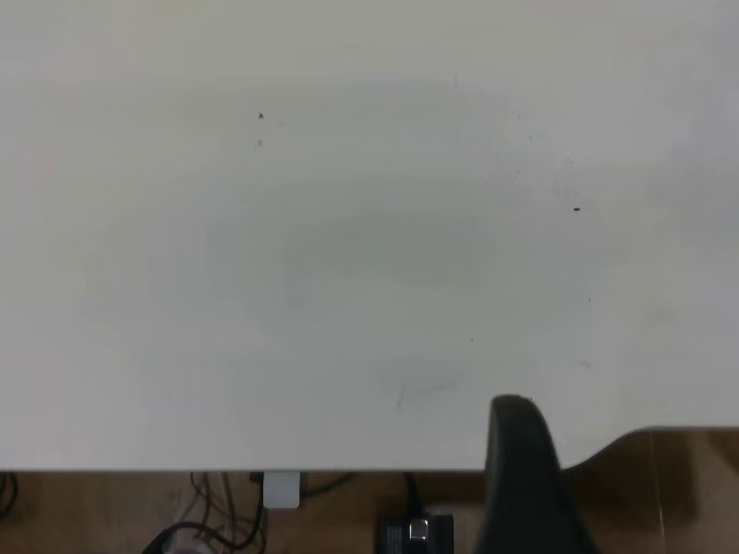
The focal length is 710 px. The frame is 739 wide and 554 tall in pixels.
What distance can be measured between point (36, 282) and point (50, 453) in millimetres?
106

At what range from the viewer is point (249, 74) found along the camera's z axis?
479 millimetres

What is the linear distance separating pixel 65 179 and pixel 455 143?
25.3cm

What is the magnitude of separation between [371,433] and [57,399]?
185 mm

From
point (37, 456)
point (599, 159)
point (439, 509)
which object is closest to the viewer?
point (37, 456)

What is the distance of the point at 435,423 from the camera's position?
405 mm

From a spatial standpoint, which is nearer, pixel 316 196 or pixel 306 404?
pixel 306 404

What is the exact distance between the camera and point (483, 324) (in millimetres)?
421

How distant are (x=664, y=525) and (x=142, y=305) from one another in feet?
3.214

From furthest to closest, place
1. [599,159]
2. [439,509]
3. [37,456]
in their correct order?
[439,509], [599,159], [37,456]

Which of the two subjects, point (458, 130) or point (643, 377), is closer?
point (643, 377)

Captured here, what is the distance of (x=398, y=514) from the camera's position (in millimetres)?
1141

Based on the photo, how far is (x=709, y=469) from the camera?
45.06 inches

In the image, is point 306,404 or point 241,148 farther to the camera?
point 241,148

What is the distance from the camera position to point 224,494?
3.796 ft

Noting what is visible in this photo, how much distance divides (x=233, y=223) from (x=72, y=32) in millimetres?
188

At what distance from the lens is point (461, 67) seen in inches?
18.70

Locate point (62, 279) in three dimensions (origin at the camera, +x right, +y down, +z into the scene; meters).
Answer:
(-0.194, -0.003, 0.440)

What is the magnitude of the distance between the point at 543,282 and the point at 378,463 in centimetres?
14.6

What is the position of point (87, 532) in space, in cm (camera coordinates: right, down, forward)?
(-46.7, 39.9, 115.1)

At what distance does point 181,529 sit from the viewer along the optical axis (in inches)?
45.01

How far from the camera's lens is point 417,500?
1.119 metres

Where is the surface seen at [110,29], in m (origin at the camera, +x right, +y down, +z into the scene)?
(-0.184, -0.177, 0.494)
